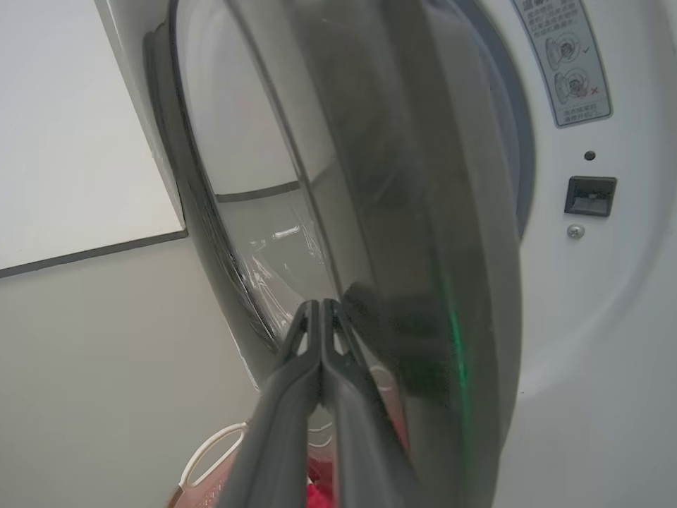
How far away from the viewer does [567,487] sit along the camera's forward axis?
0.870 ft

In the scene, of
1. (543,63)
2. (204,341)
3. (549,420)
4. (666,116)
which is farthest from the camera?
(204,341)

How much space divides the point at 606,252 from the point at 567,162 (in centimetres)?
5.4

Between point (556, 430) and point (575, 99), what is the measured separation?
21.7 cm

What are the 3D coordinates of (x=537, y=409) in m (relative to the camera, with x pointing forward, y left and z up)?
(0.251, -0.141, -0.110)

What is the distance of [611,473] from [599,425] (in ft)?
0.142

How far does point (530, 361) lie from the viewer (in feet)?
0.831

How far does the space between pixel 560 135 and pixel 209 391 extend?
0.741m

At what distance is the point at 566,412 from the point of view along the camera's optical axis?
0.775 ft

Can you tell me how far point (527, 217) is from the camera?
0.708 feet

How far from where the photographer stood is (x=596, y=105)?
0.555ft

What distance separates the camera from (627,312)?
189 millimetres

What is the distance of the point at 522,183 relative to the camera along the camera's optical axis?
208 mm

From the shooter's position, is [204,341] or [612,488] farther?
[204,341]

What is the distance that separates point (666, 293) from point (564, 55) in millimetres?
124

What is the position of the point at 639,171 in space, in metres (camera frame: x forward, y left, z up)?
(0.169, -0.143, 0.039)

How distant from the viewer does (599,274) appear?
20.2cm

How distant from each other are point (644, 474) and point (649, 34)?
0.821ft

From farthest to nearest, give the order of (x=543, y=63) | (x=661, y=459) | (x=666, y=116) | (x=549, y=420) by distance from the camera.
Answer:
(x=549, y=420) → (x=661, y=459) → (x=543, y=63) → (x=666, y=116)

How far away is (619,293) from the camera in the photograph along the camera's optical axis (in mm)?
195

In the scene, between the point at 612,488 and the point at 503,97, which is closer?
the point at 503,97

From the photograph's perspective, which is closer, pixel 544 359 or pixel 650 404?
pixel 650 404

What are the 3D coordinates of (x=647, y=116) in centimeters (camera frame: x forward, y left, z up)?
(15.7, -13.7, 6.1)
